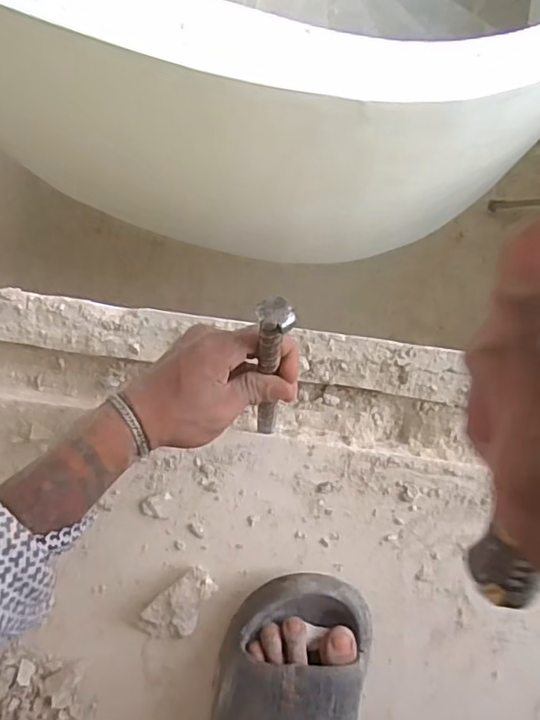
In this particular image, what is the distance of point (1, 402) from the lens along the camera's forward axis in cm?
52.0

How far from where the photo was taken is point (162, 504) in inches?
20.01

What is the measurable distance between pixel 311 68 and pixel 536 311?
3.349ft

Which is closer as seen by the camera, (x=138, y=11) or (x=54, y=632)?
(x=54, y=632)

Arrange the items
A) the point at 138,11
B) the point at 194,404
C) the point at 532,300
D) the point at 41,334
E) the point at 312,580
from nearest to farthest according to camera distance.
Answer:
the point at 532,300 < the point at 194,404 < the point at 312,580 < the point at 41,334 < the point at 138,11

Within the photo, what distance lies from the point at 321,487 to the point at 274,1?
7.317ft

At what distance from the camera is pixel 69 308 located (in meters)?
0.56

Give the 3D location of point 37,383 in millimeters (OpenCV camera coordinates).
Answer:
(-236, 24, 580)

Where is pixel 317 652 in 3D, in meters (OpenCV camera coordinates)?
(0.039, 0.243, 0.472)

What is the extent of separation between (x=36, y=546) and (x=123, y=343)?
0.826 feet

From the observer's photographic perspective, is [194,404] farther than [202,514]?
No

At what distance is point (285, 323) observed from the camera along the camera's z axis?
373 millimetres

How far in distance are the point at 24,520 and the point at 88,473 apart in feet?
0.16

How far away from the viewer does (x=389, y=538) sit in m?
0.50

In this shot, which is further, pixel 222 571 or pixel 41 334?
pixel 41 334

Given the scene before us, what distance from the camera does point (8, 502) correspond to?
35.2cm

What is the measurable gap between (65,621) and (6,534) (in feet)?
0.74

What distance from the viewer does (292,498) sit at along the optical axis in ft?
1.67

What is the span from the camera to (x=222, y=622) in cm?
50.4

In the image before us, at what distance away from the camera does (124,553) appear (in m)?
0.51

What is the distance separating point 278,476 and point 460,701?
25.3 centimetres

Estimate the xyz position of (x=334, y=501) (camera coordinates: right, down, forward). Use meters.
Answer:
(0.057, 0.126, 0.508)

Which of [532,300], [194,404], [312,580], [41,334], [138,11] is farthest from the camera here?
[138,11]
